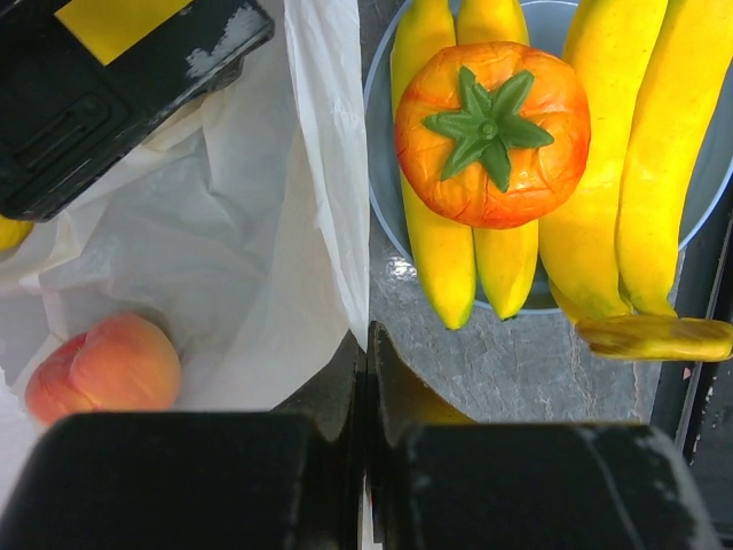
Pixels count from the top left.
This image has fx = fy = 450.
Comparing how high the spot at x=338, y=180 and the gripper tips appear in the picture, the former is higher.
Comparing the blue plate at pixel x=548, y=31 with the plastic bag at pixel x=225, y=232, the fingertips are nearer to the plastic bag.
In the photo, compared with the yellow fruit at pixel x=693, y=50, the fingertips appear lower.
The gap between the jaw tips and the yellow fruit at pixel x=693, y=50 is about 18 cm.
